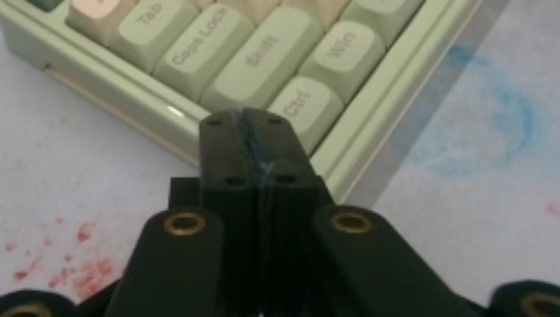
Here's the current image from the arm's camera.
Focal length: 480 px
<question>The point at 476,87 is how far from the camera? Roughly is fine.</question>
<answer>0.17 meters</answer>
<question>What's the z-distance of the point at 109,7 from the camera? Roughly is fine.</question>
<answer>0.15 meters</answer>
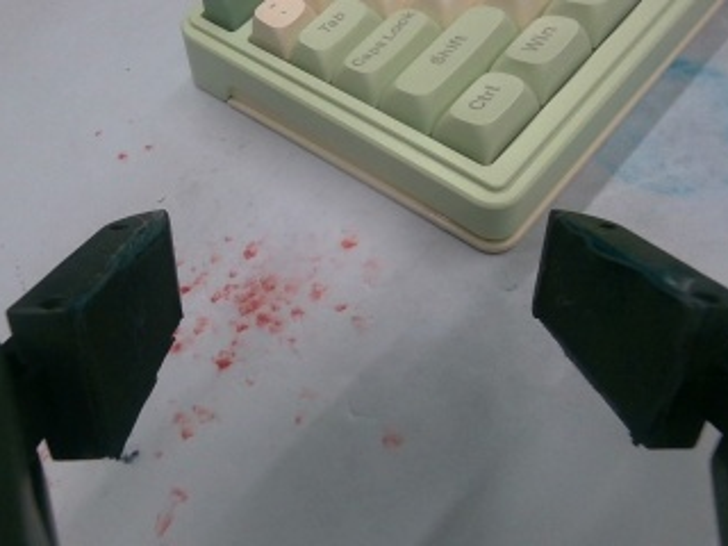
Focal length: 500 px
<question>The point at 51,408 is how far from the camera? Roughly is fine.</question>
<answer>0.07 meters</answer>
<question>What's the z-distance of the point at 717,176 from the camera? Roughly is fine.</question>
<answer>0.13 meters</answer>
